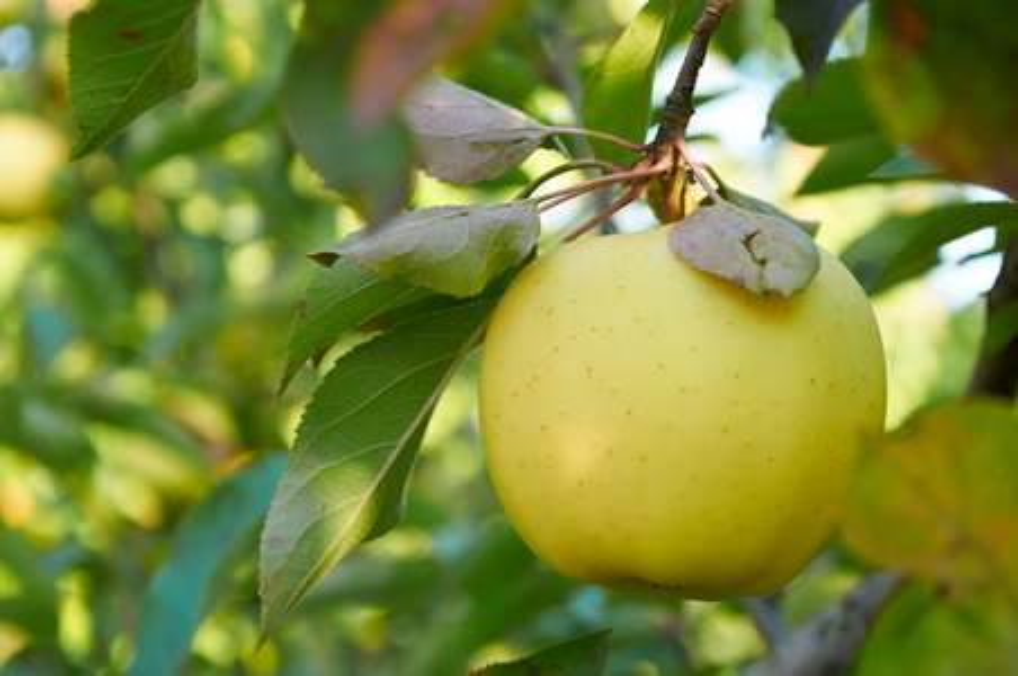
Operator: How far away from the viewer does the curled leaf near (x=444, y=246) sit? Measure in cm. Round it.
Robot: 31
Operator: Of the two, the green leaf near (x=361, y=451) and the yellow apple near (x=674, y=417), which one is farther back?
Robot: green leaf
Operator: What would you say the width of the yellow apple near (x=674, y=417) is? Measure in cm. Round it.
Robot: 7
Operator: Please, the length of the green leaf near (x=361, y=451)? Measure in cm. Round it.
Robot: 8
